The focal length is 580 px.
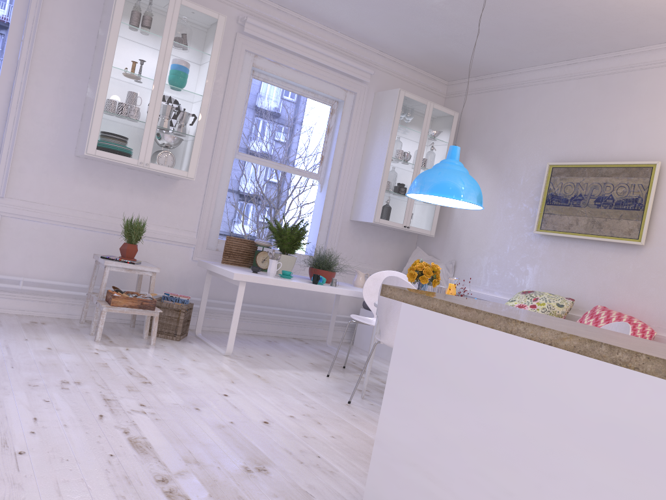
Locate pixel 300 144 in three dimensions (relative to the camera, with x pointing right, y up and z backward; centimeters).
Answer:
(-32, 102, -561)

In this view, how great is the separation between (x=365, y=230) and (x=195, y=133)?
7.13 ft

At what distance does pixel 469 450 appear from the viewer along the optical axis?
1728 mm

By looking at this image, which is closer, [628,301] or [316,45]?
[628,301]

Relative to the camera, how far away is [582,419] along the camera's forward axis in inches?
57.3

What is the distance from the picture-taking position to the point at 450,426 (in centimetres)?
180

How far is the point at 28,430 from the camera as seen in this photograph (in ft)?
7.46

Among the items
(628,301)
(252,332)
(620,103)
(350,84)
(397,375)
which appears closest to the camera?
(397,375)

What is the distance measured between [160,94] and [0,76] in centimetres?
110

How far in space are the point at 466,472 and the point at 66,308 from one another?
3696 mm

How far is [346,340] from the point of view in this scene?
5918 millimetres

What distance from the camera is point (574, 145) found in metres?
4.94

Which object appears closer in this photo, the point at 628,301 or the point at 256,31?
the point at 628,301

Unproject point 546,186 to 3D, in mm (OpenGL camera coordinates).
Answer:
(1858, 553, -5030)

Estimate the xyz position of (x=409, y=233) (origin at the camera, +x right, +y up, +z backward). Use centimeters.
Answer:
(82, 18, -622)

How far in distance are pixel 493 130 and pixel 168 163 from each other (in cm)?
318

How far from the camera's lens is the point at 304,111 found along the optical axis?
559 centimetres

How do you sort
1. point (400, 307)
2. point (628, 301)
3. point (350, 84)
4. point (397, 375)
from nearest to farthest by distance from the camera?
point (397, 375), point (400, 307), point (628, 301), point (350, 84)

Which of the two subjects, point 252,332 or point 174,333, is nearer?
point 174,333

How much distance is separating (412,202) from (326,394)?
8.54 ft

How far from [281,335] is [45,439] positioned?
3.32 meters

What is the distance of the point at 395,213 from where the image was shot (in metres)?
5.66

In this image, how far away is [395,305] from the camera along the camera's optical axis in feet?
11.0
